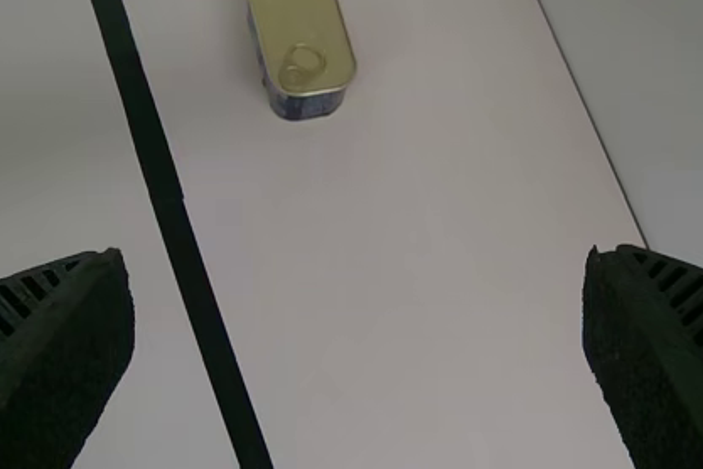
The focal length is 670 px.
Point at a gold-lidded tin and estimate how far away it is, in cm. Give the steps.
Location: (294, 12)
Endpoints: (255, 43), (342, 22)
Apparent span = sqrt((342 - 255)^2 + (43 - 22)^2) = 89 px
Real span ≈ 5.7 cm
Distance = focal length * real span / apparent span = 670 * 5.7 / 89 = 42.9 cm
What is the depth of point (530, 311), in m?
0.45
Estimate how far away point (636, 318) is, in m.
0.09
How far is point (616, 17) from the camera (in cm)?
45.7
